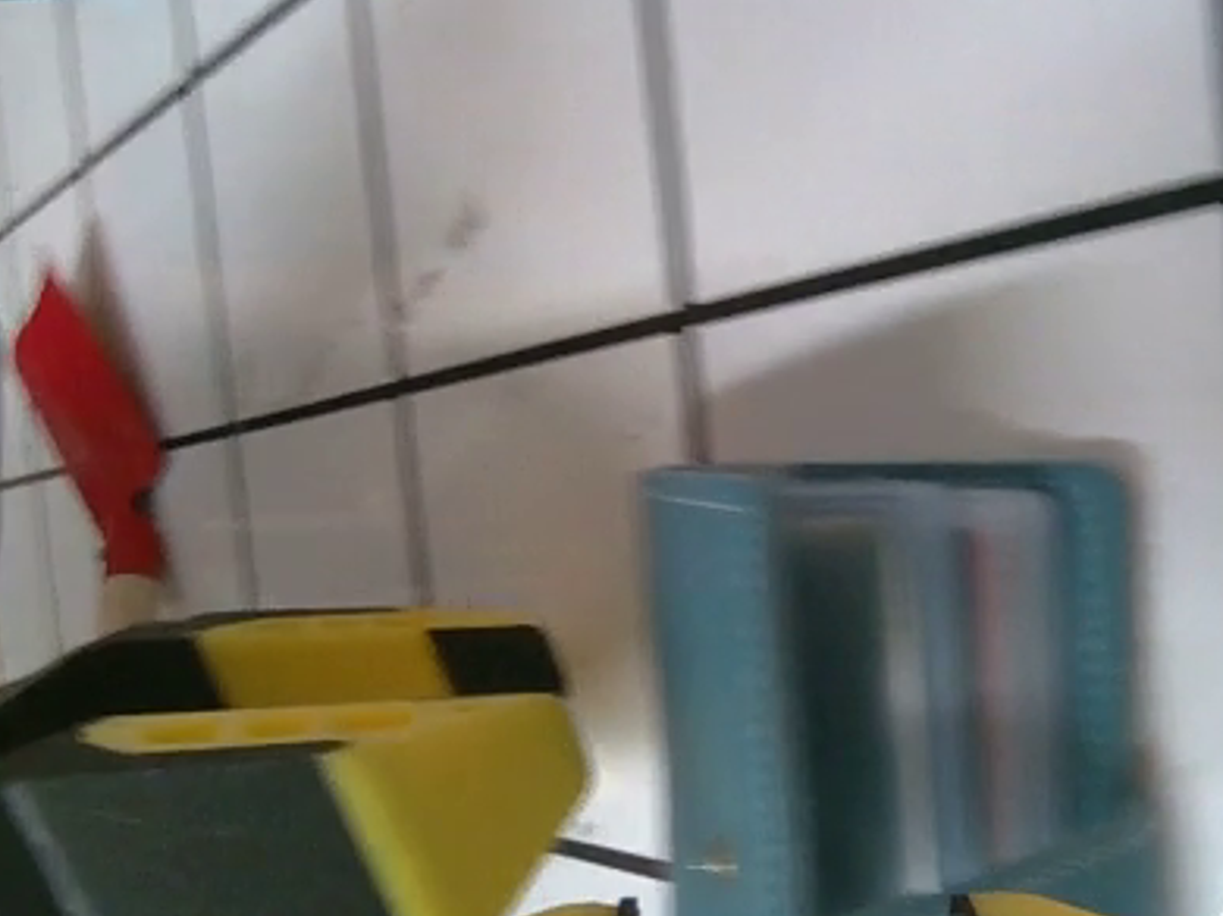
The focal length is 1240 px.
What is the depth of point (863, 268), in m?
0.184
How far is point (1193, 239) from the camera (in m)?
0.148
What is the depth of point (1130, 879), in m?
0.155
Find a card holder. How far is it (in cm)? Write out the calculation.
Position in the image: (898, 657)
Endpoints: (677, 860), (1156, 828)
Size in pixels = sqrt((1156 - 677)^2 + (860 - 828)^2) = 480 px
Physical size ≈ 6.3 cm
Depth = focal length * physical size / size in pixels = 1240 * 6.3 / 480 = 16.3 cm
